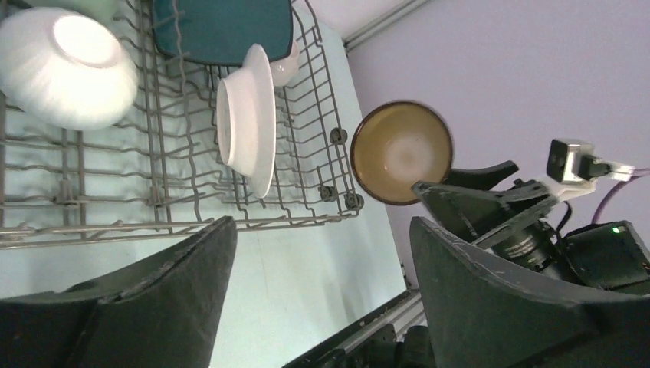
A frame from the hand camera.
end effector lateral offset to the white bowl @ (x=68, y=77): left 0.224 m
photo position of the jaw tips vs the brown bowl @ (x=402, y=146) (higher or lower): lower
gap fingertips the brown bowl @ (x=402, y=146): 0.228 m
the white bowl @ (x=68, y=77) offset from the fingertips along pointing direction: 0.175 m
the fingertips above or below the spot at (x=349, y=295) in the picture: above
